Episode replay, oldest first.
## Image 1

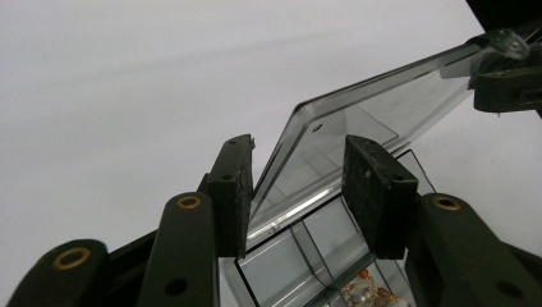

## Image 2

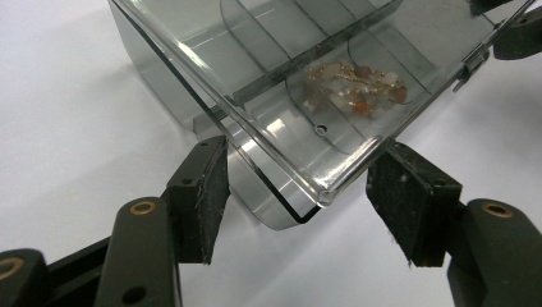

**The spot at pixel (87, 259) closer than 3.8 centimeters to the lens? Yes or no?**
no

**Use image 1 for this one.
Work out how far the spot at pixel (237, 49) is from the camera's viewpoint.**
26.3 centimeters

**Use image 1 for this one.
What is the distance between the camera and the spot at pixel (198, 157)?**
21.3 centimeters

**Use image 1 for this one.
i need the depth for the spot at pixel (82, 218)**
17.2 centimeters

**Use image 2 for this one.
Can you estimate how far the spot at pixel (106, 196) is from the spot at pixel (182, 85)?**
6.3 centimeters

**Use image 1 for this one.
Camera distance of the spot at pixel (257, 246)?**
20.8 centimeters

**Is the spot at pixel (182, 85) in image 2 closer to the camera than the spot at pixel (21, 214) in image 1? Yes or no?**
yes

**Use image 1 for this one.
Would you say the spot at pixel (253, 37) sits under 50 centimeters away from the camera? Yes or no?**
yes

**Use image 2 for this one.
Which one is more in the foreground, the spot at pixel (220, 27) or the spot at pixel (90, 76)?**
the spot at pixel (90, 76)

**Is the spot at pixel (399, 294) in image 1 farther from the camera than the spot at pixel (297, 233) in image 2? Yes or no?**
yes

